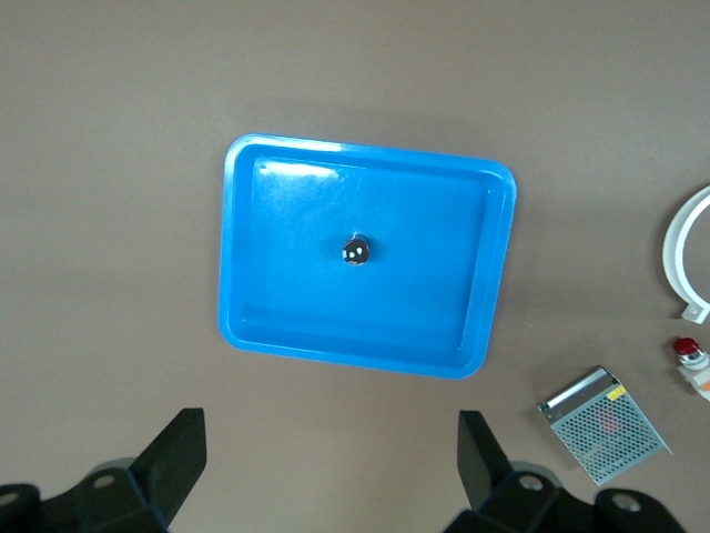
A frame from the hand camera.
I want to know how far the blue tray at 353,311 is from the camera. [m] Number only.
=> 0.553
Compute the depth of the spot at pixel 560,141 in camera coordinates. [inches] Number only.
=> 19.5
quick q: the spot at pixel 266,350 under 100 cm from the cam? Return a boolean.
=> true
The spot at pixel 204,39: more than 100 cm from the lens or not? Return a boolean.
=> false
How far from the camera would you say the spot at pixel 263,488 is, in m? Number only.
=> 0.621
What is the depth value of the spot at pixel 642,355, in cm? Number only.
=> 54.6
